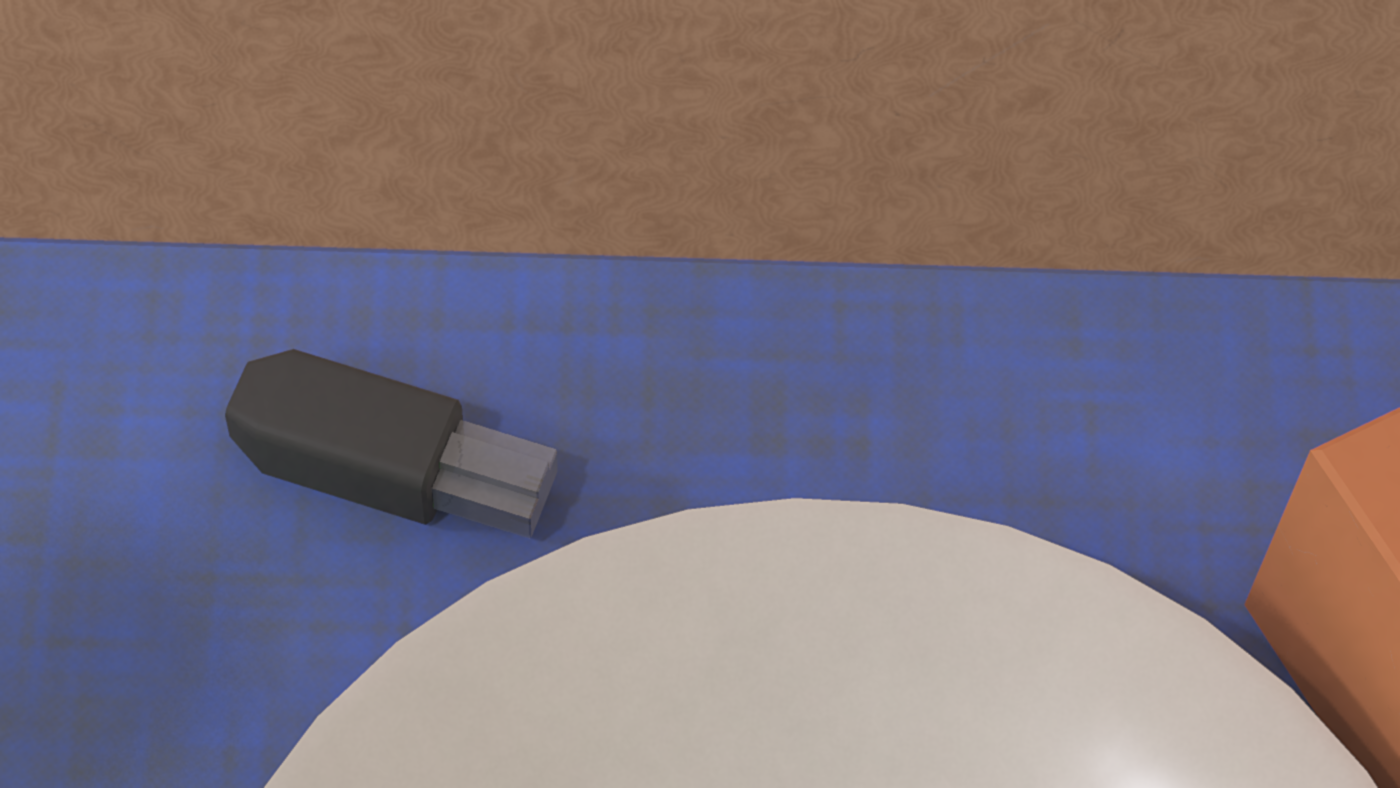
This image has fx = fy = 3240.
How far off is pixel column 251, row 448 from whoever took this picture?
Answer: Around 465 millimetres.
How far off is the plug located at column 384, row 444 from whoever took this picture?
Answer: Around 458 millimetres.
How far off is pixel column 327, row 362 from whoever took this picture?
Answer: Around 465 millimetres.
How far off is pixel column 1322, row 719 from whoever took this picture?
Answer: Around 456 millimetres.
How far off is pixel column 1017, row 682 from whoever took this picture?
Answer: Around 445 millimetres.
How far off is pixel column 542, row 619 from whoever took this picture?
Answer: Around 441 millimetres.
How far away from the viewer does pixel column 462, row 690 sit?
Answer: Around 437 millimetres.
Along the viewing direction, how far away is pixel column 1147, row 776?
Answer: Around 440 millimetres.
